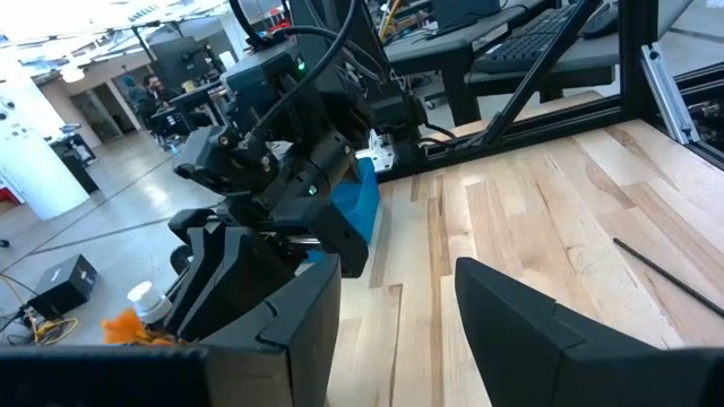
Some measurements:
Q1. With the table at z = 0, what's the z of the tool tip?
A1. 21.1 centimeters.

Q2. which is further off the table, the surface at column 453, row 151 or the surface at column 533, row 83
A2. The surface at column 533, row 83.

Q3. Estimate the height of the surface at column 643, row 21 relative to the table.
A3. 13.8 centimeters.

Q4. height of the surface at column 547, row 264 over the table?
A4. 0.0 centimeters.

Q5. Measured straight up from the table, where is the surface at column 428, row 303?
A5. 0.0 centimeters.

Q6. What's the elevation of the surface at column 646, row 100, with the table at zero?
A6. 2.9 centimeters.

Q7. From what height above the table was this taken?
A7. 27.9 centimeters.

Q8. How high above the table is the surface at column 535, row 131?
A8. 1.9 centimeters.

